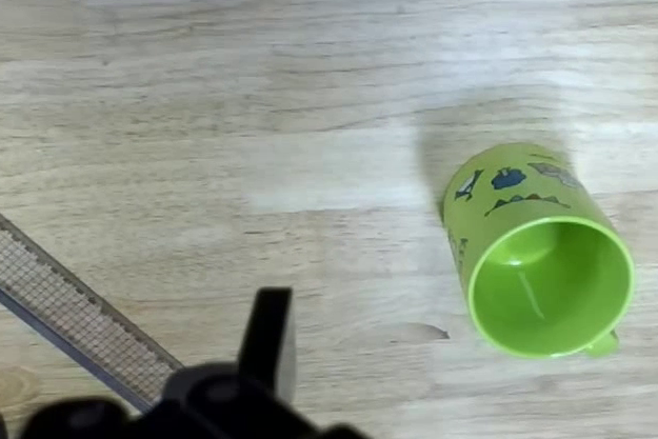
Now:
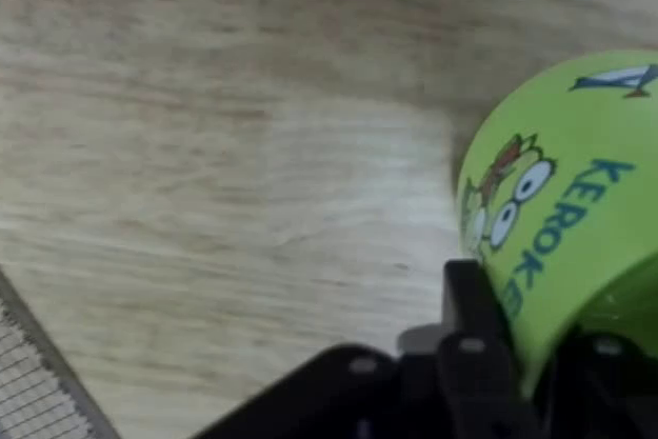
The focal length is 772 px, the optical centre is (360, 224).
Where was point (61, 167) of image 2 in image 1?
[227, 335]
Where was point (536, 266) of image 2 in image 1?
moved
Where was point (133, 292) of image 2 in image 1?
hidden
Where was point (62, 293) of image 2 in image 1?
hidden
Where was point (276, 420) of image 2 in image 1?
on the gripper
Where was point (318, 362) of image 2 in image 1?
on the gripper
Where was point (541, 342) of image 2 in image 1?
on the gripper
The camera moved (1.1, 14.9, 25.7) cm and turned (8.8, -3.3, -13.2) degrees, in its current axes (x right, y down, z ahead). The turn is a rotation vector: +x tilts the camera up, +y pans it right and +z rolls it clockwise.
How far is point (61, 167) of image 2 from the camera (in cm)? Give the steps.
In image 1: (227, 335)
Lens distortion: small
Without the rotation = (227, 335) rotated by (-8.8, 3.3, 13.2) degrees = (233, 428)
Disparity in y = 428 - 167 = 261 px
Pixels from centre = 428 - 224 = 204 px
Depth = (focal length * move down - pixels from centre * move ahead) / disparity = (772 * 14.9 - 204 * 25.7) / 261 = (11502.8 - 5242.8) / 261 = 6260 / 261 = 24.0 cm
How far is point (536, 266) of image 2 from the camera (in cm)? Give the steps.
In image 1: it moved, so can't triangulate
Estimated depth: about 13.7 cm
